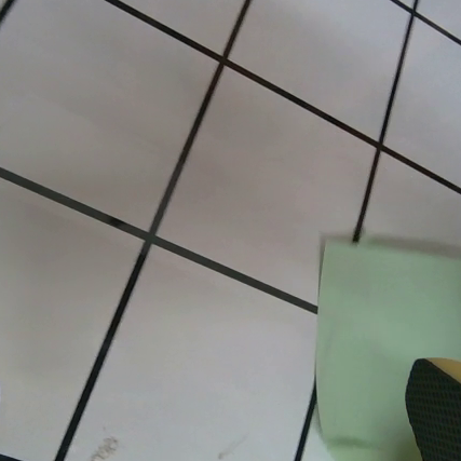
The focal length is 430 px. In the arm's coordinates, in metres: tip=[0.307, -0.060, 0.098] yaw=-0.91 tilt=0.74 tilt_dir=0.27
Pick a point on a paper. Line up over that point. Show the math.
Paper: at (403, 327)
Spot straight below the gripper: (129, 348)
Error right in the picture ~ 0.142 m
Error up in the picture ~ 0.006 m
Picture right, in the arm's axes = (cos(yaw), sin(yaw)) = (cos(-0.91), sin(-0.91)) = (0.614, -0.790)
Picture up, in the arm's axes = (-sin(yaw), cos(yaw)) = (0.790, 0.614)
Move = error right * picture right + error up * picture up = 0.142 * (0.614, -0.790) + 0.006 * (0.790, 0.614) = (0.092, -0.108) m
New position = tip + move = (0.307, -0.060) + (0.092, -0.108) = (0.399, -0.168) m
Length of the move = sqrt(0.092**2 + (-0.108)**2) = 0.142 m
Lined up to begin with (within 0.02 m)? 0.142 >= 0.02, so no
